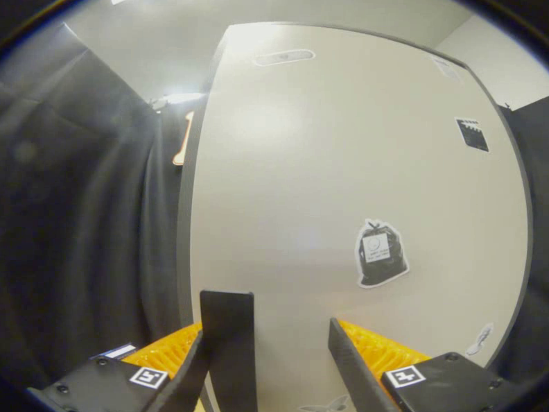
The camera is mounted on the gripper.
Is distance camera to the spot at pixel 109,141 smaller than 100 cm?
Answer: Yes
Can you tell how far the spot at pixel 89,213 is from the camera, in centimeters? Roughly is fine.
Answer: 52 cm
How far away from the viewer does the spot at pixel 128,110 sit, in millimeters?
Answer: 656 mm
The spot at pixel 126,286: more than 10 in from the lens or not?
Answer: Yes
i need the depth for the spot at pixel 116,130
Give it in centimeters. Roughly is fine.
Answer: 61 cm
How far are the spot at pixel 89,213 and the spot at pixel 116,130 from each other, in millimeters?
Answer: 342 mm
